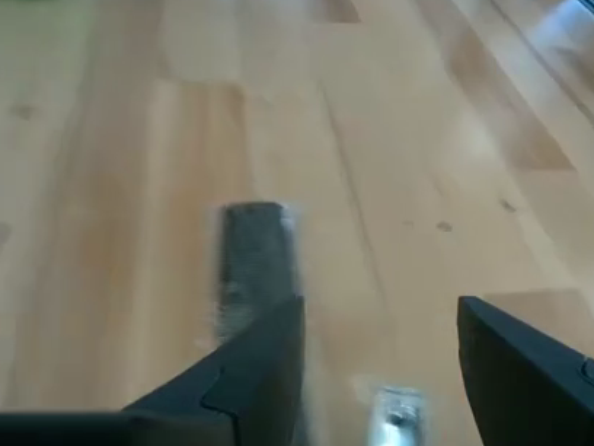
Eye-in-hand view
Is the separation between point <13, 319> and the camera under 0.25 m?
yes
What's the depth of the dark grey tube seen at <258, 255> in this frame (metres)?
approx. 0.187 m
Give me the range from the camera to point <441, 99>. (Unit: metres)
approx. 0.278 m
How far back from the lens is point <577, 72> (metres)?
approx. 0.324 m
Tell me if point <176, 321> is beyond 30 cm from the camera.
no
